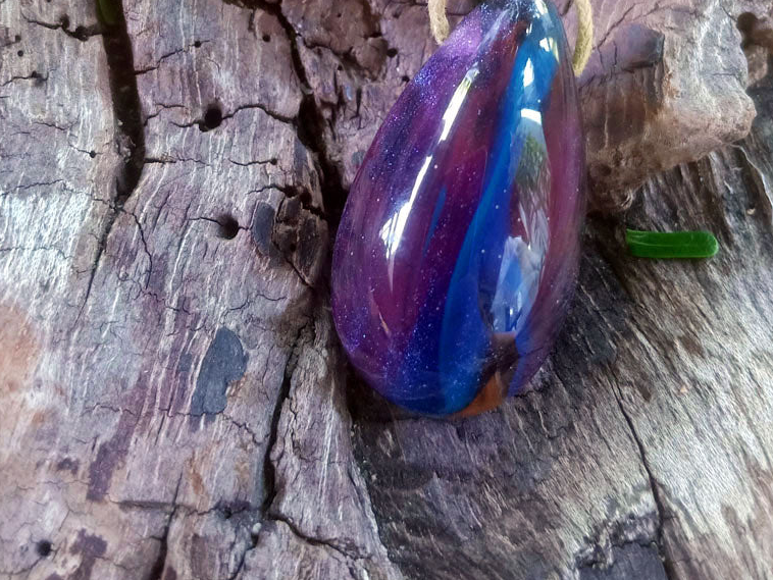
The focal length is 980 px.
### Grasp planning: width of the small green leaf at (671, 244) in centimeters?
0.3 cm.

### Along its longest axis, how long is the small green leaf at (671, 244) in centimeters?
1.0 cm.

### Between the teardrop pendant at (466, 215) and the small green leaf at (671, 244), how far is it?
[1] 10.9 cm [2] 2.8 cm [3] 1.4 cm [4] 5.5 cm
2

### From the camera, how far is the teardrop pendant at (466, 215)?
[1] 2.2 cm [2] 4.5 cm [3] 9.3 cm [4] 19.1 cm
3

